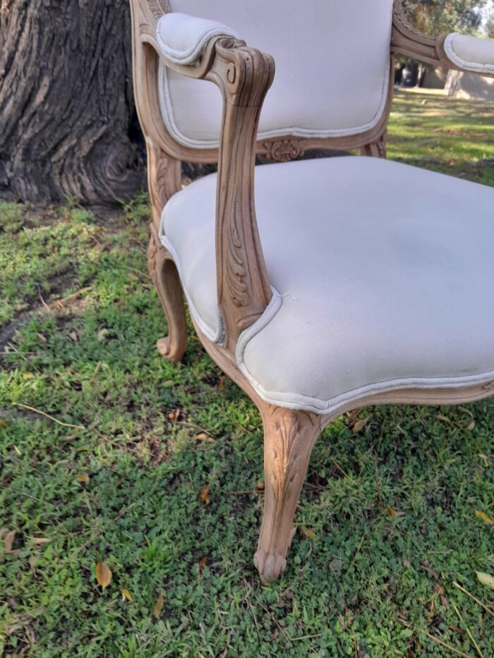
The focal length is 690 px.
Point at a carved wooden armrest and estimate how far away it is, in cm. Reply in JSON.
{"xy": [233, 158], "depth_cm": 89.7}
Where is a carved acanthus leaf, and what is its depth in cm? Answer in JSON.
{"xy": [287, 446], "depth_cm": 94.8}
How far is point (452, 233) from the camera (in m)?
1.060
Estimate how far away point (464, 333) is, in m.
0.924
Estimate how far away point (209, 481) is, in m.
1.322
